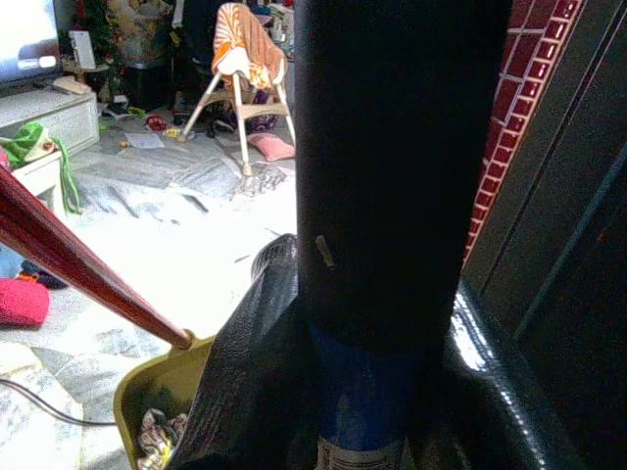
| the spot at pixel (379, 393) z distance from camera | 64 mm |
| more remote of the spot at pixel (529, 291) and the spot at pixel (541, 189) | The spot at pixel (529, 291) |
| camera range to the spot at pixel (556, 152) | 443 mm |
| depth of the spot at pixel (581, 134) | 428 mm |
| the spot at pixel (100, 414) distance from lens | 934 mm |
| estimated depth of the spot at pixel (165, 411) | 601 mm |
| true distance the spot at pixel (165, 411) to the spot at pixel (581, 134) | 656 mm |
